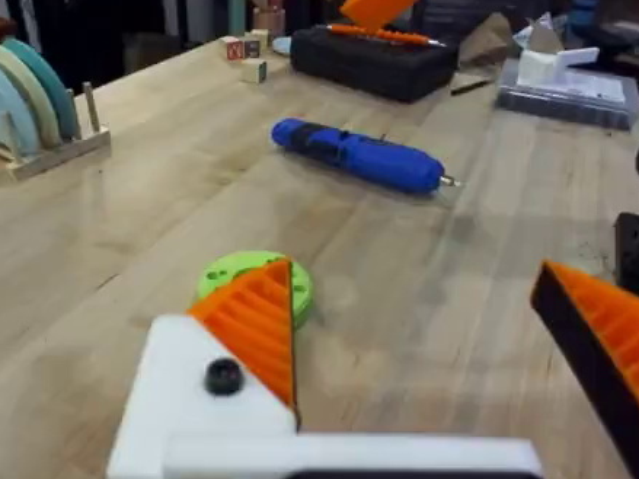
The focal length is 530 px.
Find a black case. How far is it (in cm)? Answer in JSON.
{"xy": [399, 72], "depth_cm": 76.7}
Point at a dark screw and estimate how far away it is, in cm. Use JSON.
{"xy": [224, 380], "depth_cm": 12.4}
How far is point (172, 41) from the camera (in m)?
2.510
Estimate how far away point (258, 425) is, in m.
0.115
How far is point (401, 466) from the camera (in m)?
0.103
